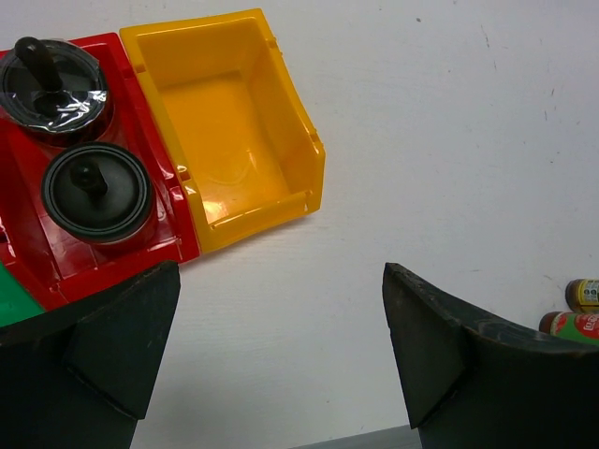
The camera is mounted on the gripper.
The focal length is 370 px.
aligned with the empty yellow bin at [225, 122] within 0.05 meters? Write 1 for yes and 0 for no.

0

Tell me whether the red bin at [28, 243] is left or right of the end effector.

left

From this vantage point, how far off is the red bin at [28, 243] in m? Leave out the unit.

0.256

What is the depth gap between the gripper fingertips and the empty yellow bin at [225, 122], along the approach direction only in m? Leave out the unit.

0.232

